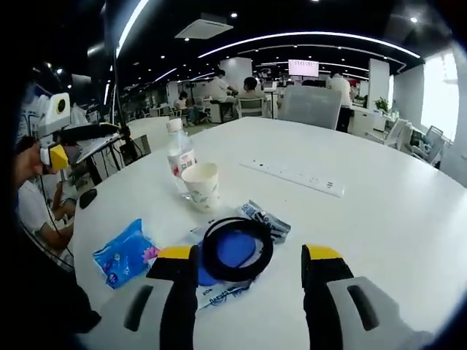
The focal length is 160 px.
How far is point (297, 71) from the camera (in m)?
2.376
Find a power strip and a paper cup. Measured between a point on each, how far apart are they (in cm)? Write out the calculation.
Power strip: at (322, 184), depth ~ 35.5 cm
Paper cup: at (200, 182), depth ~ 25.3 cm
Difference across the image ~ 26.7 cm
Depth difference = 35.5 - 25.3 = 10.2 cm
Distance = sqrt(difference across the image**2 + depth difference**2) = sqrt(26.7**2 + 10.2**2) = 28.6 cm
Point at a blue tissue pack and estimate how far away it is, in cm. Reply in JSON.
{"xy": [124, 258], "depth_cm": 17.2}
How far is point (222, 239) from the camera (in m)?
0.230
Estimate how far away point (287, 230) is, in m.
0.223
